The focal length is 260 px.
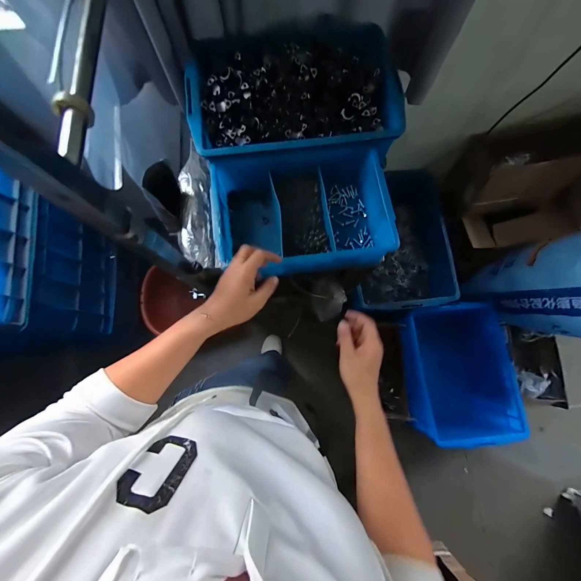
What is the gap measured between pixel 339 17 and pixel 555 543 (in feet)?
7.918

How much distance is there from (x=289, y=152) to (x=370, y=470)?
579mm

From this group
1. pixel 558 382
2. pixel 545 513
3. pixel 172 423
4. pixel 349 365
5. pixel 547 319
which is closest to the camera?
pixel 172 423

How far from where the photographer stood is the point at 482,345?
4.281 feet

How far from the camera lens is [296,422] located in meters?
0.456

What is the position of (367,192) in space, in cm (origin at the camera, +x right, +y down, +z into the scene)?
(17.1, -22.0, 59.0)

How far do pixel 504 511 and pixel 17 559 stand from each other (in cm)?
212.9

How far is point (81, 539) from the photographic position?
0.142m

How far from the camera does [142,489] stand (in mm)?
174

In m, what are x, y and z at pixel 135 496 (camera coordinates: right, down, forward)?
(-0.099, 0.132, 0.169)

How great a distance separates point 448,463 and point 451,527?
27.5cm

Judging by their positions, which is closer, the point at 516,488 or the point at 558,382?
the point at 558,382

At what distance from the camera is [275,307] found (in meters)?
1.408

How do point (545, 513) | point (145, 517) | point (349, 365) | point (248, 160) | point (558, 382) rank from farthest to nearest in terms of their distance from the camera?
point (545, 513) → point (558, 382) → point (248, 160) → point (349, 365) → point (145, 517)

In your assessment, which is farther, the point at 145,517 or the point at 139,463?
the point at 139,463

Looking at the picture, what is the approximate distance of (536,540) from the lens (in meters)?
1.396

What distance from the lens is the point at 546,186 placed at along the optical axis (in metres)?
1.078

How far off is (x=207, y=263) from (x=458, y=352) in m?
1.472

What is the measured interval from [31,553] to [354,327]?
404 mm

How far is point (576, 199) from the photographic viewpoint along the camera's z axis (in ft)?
3.412

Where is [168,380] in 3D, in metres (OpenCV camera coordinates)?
(-0.176, 0.130, 0.381)

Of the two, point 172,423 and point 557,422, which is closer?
point 172,423

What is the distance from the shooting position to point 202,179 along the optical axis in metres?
0.636
